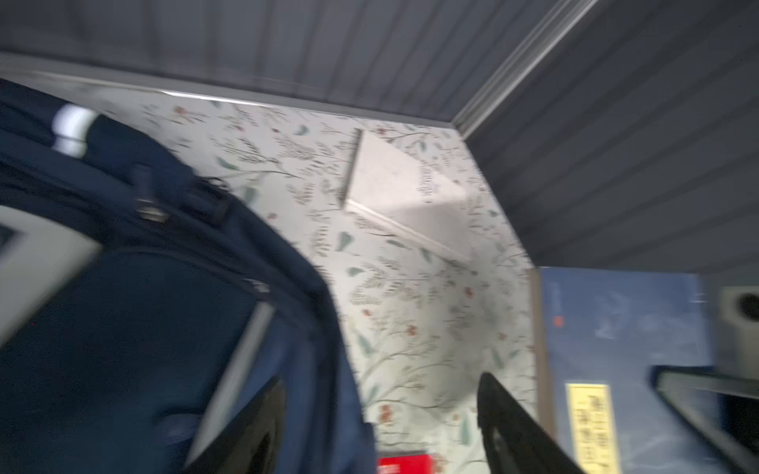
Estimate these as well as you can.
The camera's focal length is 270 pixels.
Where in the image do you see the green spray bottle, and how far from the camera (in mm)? No green spray bottle in view, so I can't say.
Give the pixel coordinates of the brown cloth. I don't see the brown cloth anywhere in the frame.
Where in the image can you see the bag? (123, 328)
